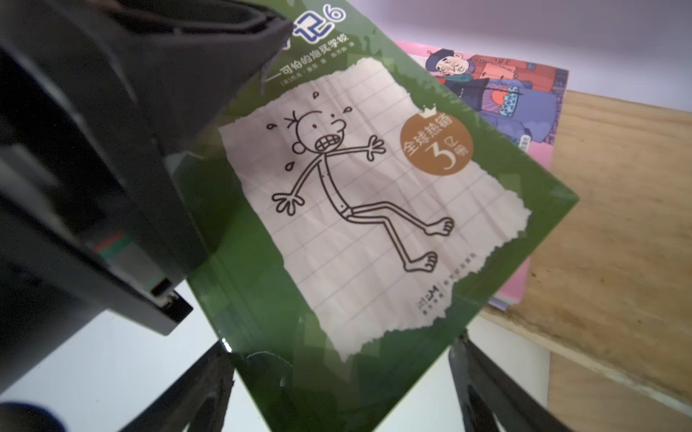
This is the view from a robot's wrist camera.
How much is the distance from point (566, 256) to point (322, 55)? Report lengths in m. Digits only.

0.167

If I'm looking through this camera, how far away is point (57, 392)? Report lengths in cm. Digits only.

31.1

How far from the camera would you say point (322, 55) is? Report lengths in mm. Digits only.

136

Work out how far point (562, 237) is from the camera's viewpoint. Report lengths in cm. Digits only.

13.5

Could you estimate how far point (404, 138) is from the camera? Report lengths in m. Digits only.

0.120

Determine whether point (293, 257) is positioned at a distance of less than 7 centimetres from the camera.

no

